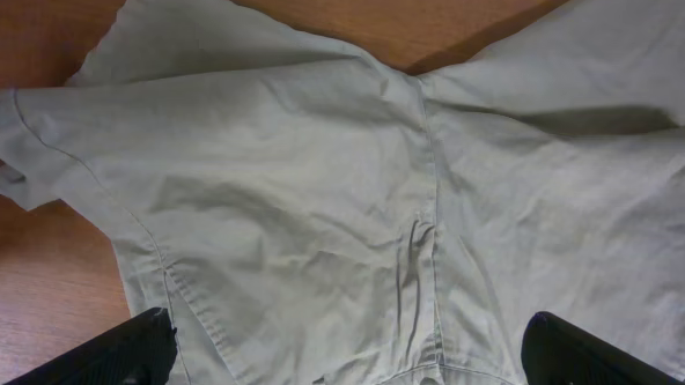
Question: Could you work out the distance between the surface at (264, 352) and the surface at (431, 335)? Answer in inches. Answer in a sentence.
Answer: The direct distance between the surface at (264, 352) and the surface at (431, 335) works out to 5.7 inches.

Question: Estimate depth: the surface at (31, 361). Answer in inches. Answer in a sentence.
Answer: From where the picture was taken, the surface at (31, 361) is about 12.3 inches away.

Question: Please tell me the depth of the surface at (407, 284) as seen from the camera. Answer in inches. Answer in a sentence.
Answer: The range from the camera to the surface at (407, 284) is 13.1 inches.

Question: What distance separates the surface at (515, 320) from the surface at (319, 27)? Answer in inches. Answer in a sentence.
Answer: The surface at (515, 320) and the surface at (319, 27) sit about 12.9 inches from each other.

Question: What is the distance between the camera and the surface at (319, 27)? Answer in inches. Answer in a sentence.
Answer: The distance between the camera and the surface at (319, 27) comes out to 14.2 inches.

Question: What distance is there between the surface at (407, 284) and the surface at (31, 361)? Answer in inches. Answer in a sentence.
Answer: A straight line from the surface at (407, 284) to the surface at (31, 361) would be 12.7 inches long.

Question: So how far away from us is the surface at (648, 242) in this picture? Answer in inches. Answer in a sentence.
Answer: The range from the camera to the surface at (648, 242) is 13.4 inches.

